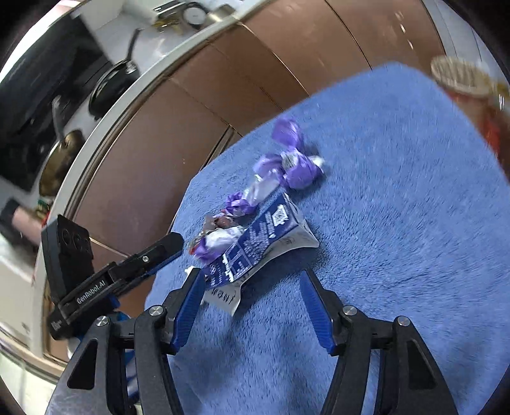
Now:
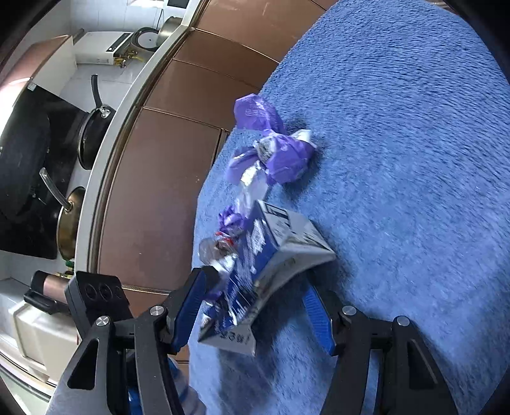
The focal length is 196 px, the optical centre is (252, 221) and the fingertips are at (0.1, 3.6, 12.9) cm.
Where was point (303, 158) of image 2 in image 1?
[312, 176]
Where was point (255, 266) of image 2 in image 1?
[269, 234]
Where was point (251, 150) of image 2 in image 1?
[277, 157]
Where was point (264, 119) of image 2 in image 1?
[292, 138]
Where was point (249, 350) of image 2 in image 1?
[230, 310]
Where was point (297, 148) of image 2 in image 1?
[311, 168]
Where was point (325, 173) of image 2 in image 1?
[323, 191]
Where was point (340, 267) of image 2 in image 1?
[320, 253]
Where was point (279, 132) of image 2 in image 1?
[301, 152]
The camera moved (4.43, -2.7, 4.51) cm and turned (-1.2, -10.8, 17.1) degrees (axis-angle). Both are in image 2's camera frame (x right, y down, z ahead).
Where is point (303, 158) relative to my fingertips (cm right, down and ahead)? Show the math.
Match in image 1: (312, 176)
Lens distortion: small
Corrected for the turn = (312, 176) rotated by (1.2, 10.8, -17.1) degrees = (337, 146)
Disparity in x = 337 − 303 = 34 px
Pixels from centre = 337 − 252 = 85 px
Depth = (focal length × move right − pixels from centre × move ahead) / disparity = (196 × 4.43 − 85 × 4.51) / 34 = (868.28 − 383.35) / 34 = 484.93 / 34 = 14.3 cm
Right of the camera ≈ 4.0 cm
Down from the camera ≈ -4.9 cm
Offset = (right, down, depth) − fingertips = (4.0, -4.9, 14.3) − (0.1, 3.6, 12.9) = (3.9, -8.5, 1.4) cm
Between the fingers? no
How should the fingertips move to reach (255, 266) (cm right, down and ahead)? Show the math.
Match in image 1: (269, 234)
Lens distortion: small
Corrected for the turn = (269, 234) rotated by (1.2, 10.8, -17.1) degrees = (309, 219)
Disparity in x = 309 − 255 = 54 px
Pixels from centre = 309 − 252 = 57 px
Depth = (focal length × move right − pixels from centre × move ahead) / disparity = (196 × 4.43 − 57 × 4.51) / 54 = (868.28 − 257.07) / 54 = 611.21 / 54 = 11.3 cm
Right of the camera = (x − centre x) × depth / focal length = (255 − 252) × 11.3 / 196 = 0.2 cm
Down from the camera = (y − centre y) × depth / focal length = (266 − 221) × 11.3 / 196 = 2.6 cm
Offset = (right, down, depth) − fingertips = (0.2, 2.6, 11.3) − (0.1, 3.6, 12.9) = (0.1, -1.0, -1.6) cm
Between the fingers? maybe
